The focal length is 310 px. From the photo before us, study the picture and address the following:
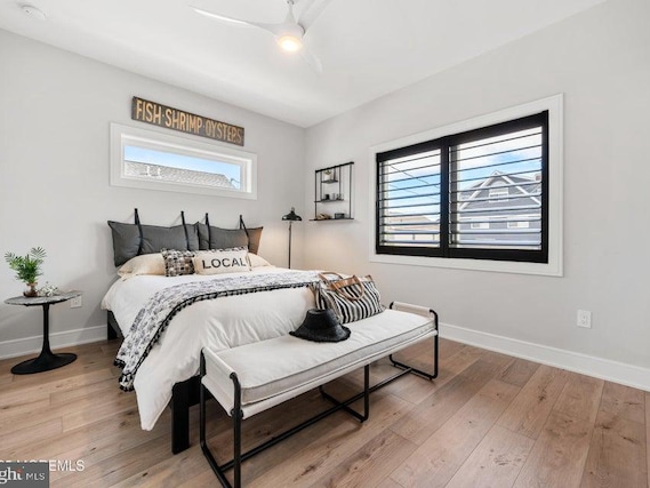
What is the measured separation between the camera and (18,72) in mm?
2694

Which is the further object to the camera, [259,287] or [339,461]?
[259,287]

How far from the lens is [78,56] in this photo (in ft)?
9.67

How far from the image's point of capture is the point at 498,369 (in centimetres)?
230

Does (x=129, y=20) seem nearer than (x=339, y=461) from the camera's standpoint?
No

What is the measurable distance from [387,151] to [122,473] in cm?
341

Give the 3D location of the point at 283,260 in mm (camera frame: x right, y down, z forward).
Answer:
(-592, 235, 4502)

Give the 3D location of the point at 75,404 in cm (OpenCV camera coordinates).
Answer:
(-150, 97, 191)

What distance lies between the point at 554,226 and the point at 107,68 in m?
4.31

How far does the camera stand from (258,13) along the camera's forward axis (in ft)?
7.53

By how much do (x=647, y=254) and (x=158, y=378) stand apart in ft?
9.93

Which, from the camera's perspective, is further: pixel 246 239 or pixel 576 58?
pixel 246 239

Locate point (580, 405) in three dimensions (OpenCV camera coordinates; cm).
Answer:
(156, 98, 180)

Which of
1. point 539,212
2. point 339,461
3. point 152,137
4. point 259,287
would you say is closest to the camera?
point 339,461

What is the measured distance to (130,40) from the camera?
2706 millimetres

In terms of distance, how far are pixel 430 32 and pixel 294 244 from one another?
3.07 m

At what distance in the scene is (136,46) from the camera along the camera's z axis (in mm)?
2782

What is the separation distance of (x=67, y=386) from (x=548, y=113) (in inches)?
159

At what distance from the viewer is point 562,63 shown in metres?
2.29

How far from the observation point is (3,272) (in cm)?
265

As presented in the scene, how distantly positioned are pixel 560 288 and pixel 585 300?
0.17m

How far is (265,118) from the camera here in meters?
4.28

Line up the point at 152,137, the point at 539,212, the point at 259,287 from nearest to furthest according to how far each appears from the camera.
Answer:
the point at 259,287, the point at 539,212, the point at 152,137
